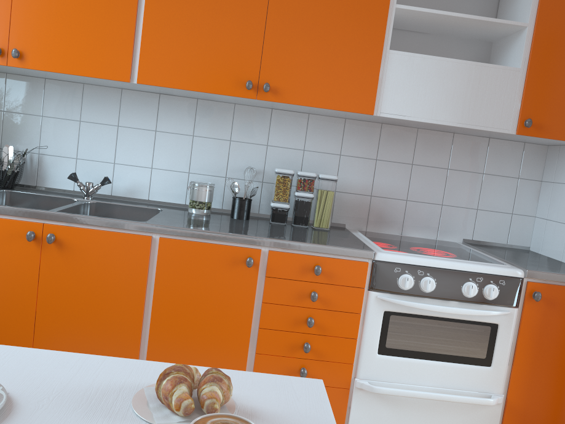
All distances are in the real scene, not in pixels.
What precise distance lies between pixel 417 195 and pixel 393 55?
0.77 m

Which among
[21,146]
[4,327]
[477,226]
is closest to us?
[4,327]

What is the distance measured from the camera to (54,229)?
6.78 feet

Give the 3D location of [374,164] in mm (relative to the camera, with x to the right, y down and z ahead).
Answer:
(466, -241, 2785)

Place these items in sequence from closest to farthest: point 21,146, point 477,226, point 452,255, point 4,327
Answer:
point 4,327, point 452,255, point 21,146, point 477,226

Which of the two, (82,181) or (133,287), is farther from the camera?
(82,181)

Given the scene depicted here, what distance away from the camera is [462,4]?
107 inches

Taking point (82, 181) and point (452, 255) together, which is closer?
point (452, 255)

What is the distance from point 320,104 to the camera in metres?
2.38

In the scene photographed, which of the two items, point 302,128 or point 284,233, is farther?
point 302,128

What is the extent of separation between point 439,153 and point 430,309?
97cm

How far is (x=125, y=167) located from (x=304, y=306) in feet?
3.93

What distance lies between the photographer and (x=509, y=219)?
286cm

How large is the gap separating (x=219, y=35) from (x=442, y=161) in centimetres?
129

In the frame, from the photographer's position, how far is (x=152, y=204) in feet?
8.93

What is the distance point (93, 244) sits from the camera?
2.08 metres

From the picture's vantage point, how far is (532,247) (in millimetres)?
2848

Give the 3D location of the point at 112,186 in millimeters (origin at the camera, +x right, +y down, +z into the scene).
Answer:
(-857, -130, 2725)

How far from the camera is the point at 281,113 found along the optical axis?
273 cm

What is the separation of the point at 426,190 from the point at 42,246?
1833 millimetres

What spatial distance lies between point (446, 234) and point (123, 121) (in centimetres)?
174

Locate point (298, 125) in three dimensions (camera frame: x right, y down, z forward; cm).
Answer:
(8, -43, 274)

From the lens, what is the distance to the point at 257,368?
217 centimetres
